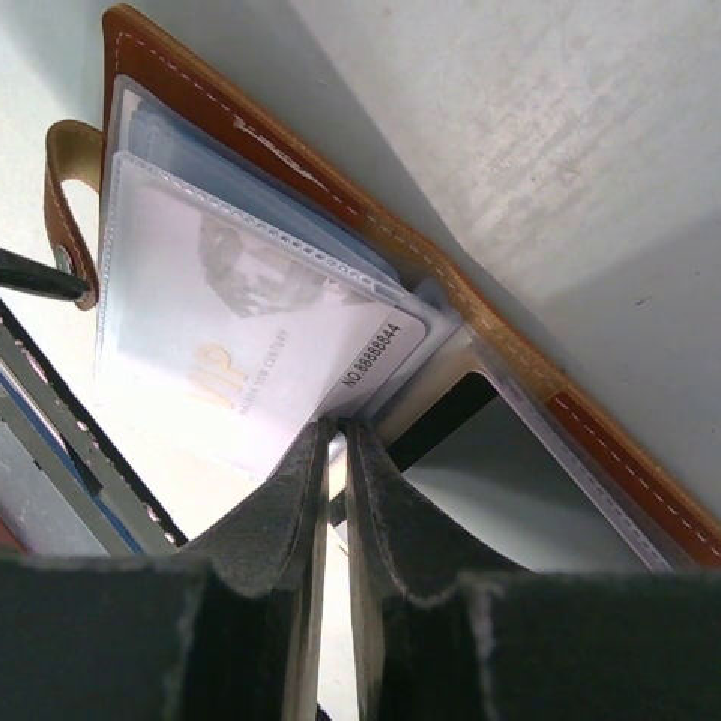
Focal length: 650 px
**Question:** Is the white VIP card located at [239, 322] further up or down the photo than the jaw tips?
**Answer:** up

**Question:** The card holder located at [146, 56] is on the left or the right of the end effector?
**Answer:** left

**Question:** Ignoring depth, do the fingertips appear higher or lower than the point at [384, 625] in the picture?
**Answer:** higher

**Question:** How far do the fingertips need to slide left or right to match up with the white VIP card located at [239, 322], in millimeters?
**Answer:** 19 to the left

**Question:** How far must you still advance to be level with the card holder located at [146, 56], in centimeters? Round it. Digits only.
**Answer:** 3

